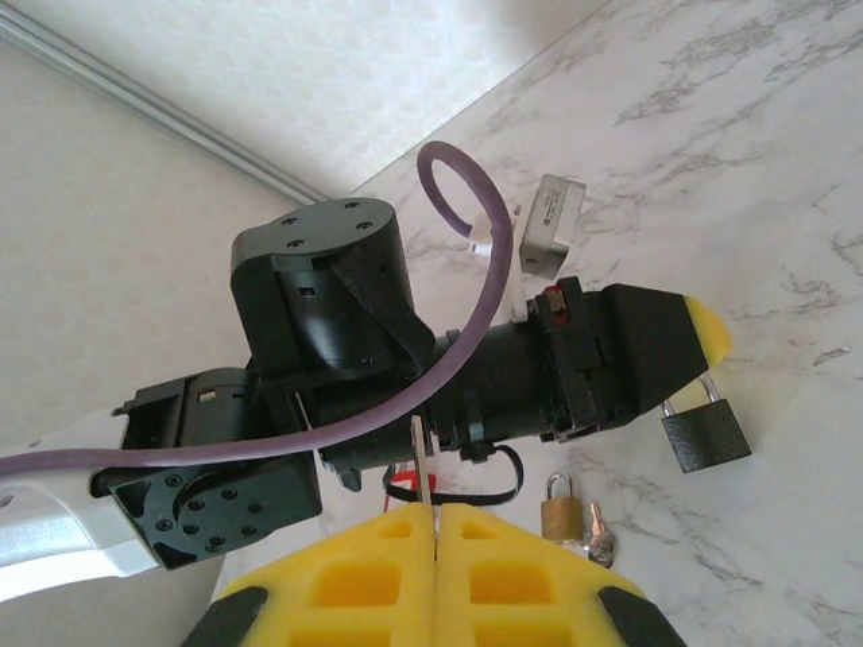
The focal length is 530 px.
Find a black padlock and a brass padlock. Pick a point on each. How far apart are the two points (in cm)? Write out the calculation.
Black padlock: pixel (704, 434), depth ≈ 25.8 cm
Brass padlock: pixel (557, 512), depth ≈ 30.9 cm
Gap across the image ≈ 8.2 cm
Depth gap = 30.9 - 25.8 = 5.1 cm
Distance = sqrt(gap across the image^2 + depth gap^2) = sqrt(8.2^2 + 5.1^2) = 9.7 cm
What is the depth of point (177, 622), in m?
0.717
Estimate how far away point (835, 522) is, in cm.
21.5
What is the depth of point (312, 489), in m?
0.217
